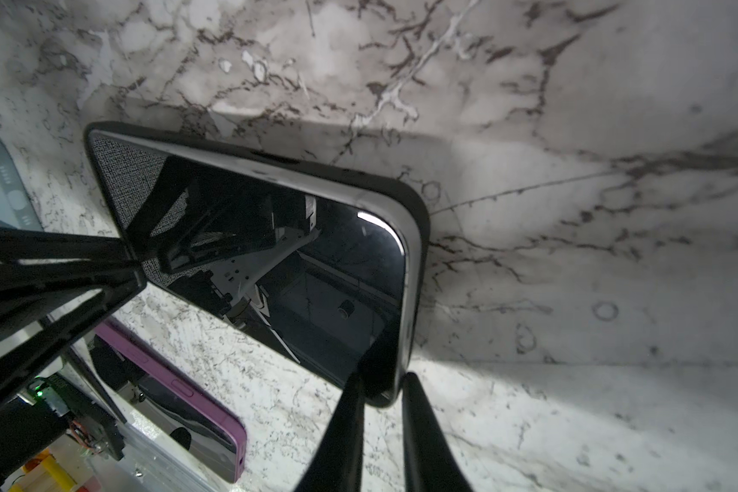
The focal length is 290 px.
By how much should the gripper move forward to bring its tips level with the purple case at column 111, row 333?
0.090 m
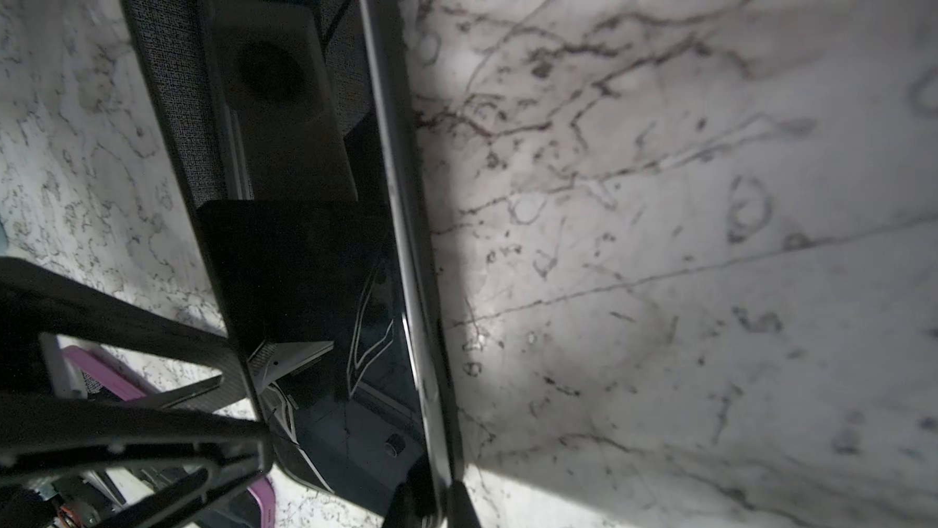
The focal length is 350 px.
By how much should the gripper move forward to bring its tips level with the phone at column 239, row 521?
0.048 m
